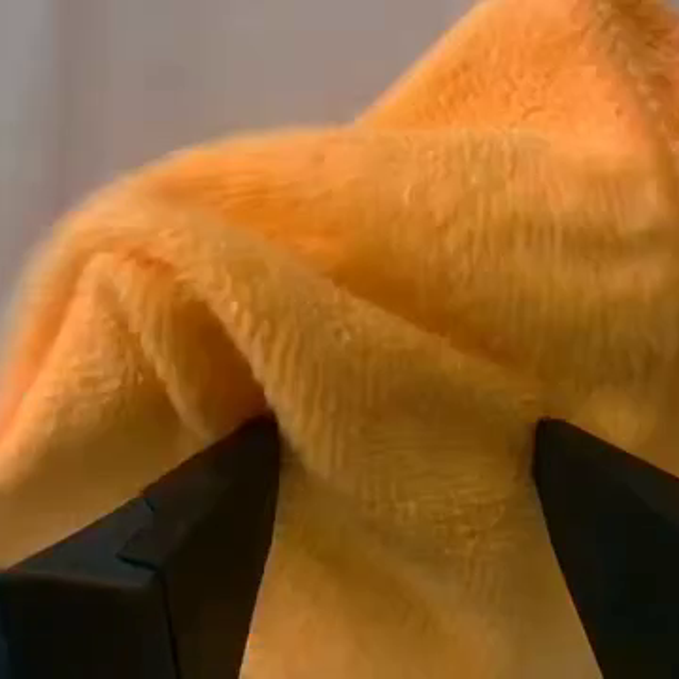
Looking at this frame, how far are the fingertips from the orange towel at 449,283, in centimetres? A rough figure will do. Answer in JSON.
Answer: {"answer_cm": 3}
